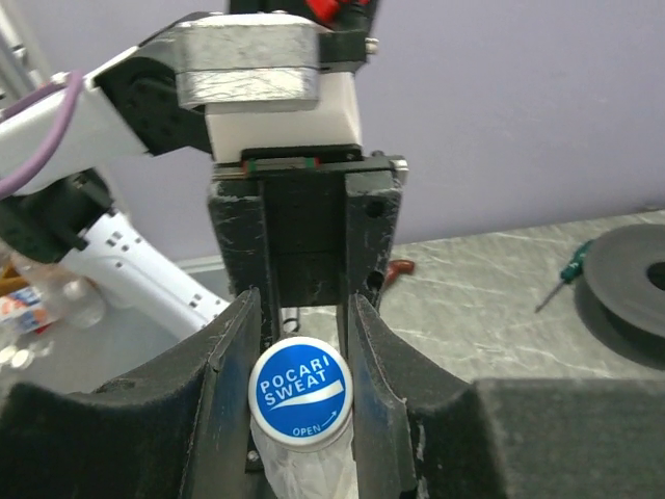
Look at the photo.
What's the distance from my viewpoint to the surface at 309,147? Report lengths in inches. Around 7.0 inches.
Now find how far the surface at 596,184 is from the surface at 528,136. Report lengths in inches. Straight line: 6.5 inches.
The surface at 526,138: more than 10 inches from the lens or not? yes
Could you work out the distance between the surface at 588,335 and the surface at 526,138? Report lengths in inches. About 11.6 inches, straight-line.
